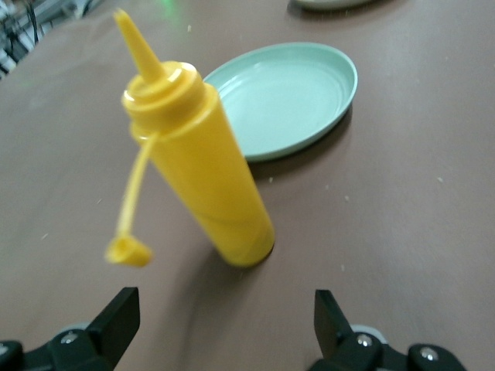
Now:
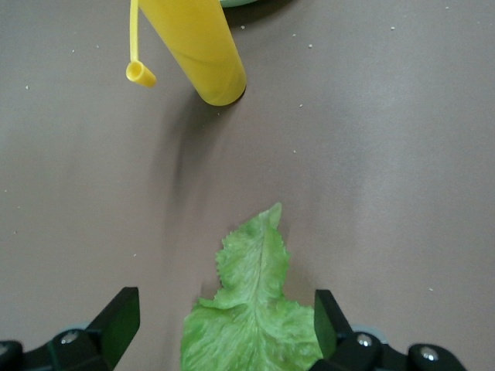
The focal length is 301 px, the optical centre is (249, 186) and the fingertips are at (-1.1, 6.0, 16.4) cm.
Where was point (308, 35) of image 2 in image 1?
[343, 188]
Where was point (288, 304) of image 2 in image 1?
out of view
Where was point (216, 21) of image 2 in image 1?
[239, 180]
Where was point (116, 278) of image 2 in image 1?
out of view
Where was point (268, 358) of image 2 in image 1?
out of view
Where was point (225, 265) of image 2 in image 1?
out of view
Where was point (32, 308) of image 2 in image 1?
out of view
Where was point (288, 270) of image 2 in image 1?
out of view
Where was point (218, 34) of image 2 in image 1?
[241, 193]
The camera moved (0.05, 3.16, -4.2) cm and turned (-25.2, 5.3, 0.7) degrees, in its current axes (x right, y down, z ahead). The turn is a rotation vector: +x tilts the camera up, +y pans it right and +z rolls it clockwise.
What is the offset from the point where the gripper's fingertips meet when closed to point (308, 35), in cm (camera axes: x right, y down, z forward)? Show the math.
Same point in image 1: (343, 188)
Lens distortion: small, but the point shifts too little to triangulate reliably
Depth by eye: about 28.1 cm
Right of the camera = (x - centre x) * depth / focal length = (308 - 249) * 28.1 / 301 = 5.5 cm
Down from the camera = (y - centre y) * depth / focal length = (35 - 186) * 28.1 / 301 = -14.1 cm
Offset = (right, down, depth) - fingertips = (5.5, -14.1, 28.1) - (-1.1, 6.0, 16.4) = (6.6, -20.1, 11.7) cm
Is that point where the fingertips would close? no
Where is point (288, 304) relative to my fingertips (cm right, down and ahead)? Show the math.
Same point in image 1: out of view, so can't triangulate
Depth by eye: about 20.8 cm
Right of the camera = (x - centre x) * depth / focal length = (288 - 249) * 20.8 / 301 = 2.7 cm
Down from the camera = (y - centre y) * depth / focal length = (304 - 186) * 20.8 / 301 = 8.2 cm
Offset = (right, down, depth) - fingertips = (2.7, 8.2, 20.8) - (-1.1, 6.0, 16.4) = (3.8, 2.2, 4.4) cm
Is that point where the fingertips would close? no
